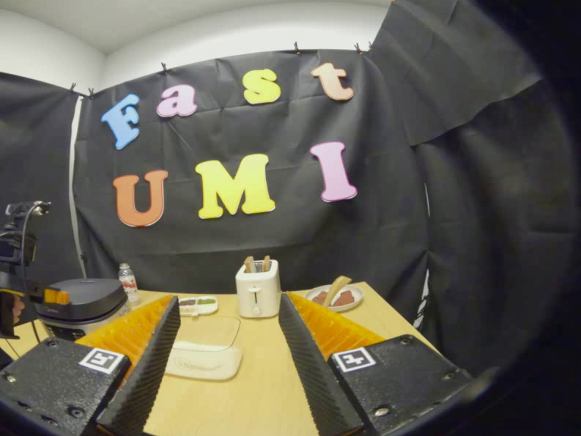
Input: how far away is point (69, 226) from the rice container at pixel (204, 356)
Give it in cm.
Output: 100.4cm or so.
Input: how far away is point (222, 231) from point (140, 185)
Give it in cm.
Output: 47.5cm or so.
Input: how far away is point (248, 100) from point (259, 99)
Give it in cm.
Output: 6.4cm or so.
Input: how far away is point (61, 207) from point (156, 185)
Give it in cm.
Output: 55.9cm or so.
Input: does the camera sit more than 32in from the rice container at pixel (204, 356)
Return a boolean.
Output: False
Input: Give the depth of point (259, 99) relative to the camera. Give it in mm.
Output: About 1105mm.
